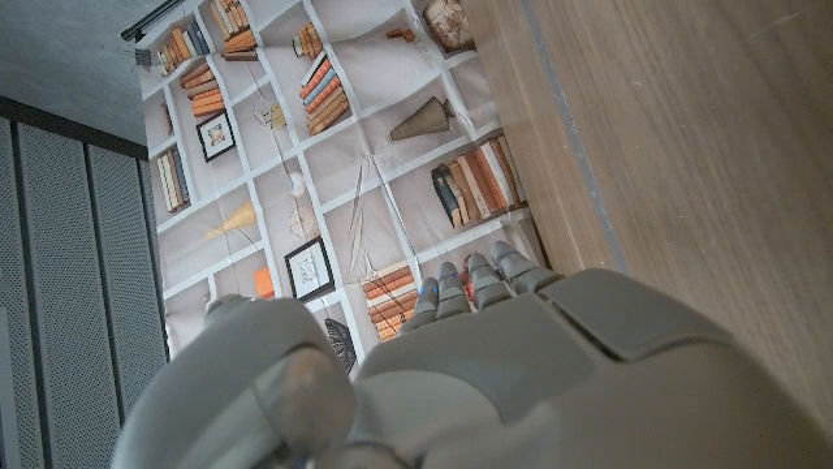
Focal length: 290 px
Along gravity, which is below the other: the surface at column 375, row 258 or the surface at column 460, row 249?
It's the surface at column 460, row 249.
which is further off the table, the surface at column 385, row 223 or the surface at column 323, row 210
The surface at column 323, row 210 is higher.
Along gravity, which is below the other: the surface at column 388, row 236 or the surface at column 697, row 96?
The surface at column 697, row 96 is lower.
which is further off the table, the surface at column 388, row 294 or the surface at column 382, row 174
It's the surface at column 388, row 294.
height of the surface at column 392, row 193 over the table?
It's 24.2 centimetres up.
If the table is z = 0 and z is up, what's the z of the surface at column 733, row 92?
It's 0.0 centimetres up.
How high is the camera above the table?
The camera is at 13.2 centimetres.
